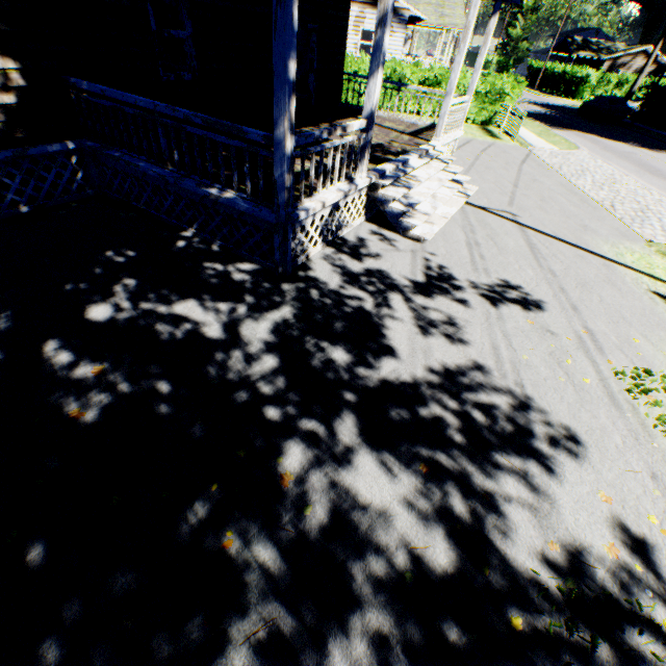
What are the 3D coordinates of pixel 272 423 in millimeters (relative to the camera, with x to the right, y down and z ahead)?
(-660, 976, 3611)

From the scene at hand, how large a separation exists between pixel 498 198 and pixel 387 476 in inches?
387

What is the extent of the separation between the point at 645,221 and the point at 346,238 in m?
9.56

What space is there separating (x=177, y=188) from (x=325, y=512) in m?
5.84

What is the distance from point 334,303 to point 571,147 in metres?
19.4

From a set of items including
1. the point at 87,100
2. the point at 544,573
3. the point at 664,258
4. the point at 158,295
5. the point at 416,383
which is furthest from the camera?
the point at 664,258

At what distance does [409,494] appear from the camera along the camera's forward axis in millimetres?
3201

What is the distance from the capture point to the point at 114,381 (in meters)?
3.79

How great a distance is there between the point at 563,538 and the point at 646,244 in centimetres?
917

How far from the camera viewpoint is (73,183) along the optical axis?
24.8 feet

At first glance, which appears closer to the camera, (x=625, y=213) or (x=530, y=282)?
(x=530, y=282)

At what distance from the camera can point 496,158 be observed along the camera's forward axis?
45.6 ft

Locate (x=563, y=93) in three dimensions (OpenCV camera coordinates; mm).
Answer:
(29007, -30186, 41906)

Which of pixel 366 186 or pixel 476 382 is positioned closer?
pixel 476 382

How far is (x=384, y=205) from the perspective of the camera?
725 cm

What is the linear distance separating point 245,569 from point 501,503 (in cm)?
242

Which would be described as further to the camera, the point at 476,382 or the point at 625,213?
the point at 625,213

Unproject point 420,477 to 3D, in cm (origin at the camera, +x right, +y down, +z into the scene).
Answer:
(88, 145, 334)

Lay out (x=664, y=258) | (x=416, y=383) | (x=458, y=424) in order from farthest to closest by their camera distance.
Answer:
(x=664, y=258) → (x=416, y=383) → (x=458, y=424)

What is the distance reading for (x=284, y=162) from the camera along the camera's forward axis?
4469 mm

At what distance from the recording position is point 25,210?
6352 millimetres

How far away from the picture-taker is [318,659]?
2.30m

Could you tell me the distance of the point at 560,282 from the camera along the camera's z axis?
6.64 m
